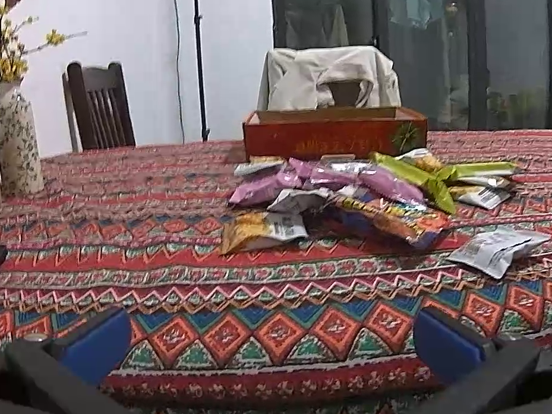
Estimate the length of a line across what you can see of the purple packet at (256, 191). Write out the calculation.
Actual size ≈ 9.0 cm
Endpoints: (232, 204), (295, 172)
Size in the image = √((295 - 232)² + (204 - 172)²) = 71 px
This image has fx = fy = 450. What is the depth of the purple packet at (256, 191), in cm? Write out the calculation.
Distance from the camera = focal length × actual size / size in the image = 450 × 9.0 / 71 = 57.0 cm
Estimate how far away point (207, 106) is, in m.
2.155
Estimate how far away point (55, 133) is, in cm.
100.0
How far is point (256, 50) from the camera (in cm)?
213.5
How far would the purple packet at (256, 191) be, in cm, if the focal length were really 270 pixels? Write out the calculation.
Distance from the camera = focal length × actual size / size in the image = 270 × 9.0 / 71 = 34.2 cm
